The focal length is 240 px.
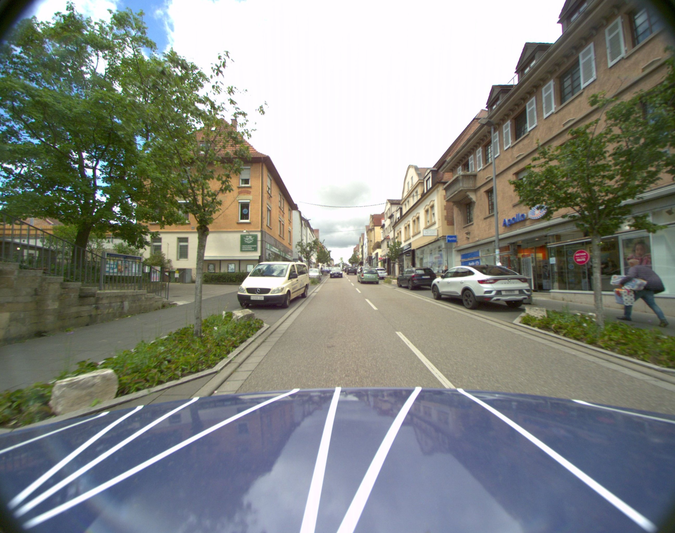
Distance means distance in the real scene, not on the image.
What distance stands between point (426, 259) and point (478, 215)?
1135 cm

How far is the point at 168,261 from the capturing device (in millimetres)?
20455

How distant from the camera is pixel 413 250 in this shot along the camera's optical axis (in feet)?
96.1

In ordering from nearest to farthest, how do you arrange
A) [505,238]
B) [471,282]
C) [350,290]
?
[471,282]
[505,238]
[350,290]

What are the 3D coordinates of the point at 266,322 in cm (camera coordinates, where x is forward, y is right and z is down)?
(748, -227, 166)

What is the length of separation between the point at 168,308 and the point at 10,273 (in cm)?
456

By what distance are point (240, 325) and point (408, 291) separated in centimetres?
1362

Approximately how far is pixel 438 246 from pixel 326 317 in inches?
721

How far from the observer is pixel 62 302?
5533 mm

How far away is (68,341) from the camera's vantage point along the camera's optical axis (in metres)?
5.38

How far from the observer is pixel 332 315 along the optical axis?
331 inches

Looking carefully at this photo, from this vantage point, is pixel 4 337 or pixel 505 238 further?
pixel 505 238

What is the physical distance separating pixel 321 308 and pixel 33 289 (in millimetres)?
7677

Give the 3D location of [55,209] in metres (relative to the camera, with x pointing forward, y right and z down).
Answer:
(9.47, -11.32, -2.40)

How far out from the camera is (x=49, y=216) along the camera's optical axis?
35.1ft

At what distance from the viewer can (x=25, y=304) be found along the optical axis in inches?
192

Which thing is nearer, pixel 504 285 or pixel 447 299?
pixel 504 285

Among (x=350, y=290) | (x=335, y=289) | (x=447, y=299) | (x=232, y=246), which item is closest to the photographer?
(x=447, y=299)

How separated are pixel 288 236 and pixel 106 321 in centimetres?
2549

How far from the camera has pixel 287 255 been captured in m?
29.9

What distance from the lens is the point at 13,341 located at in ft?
15.3

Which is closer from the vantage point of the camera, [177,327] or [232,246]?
[177,327]

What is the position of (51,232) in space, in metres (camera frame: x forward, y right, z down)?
(21.86, -26.52, -3.35)
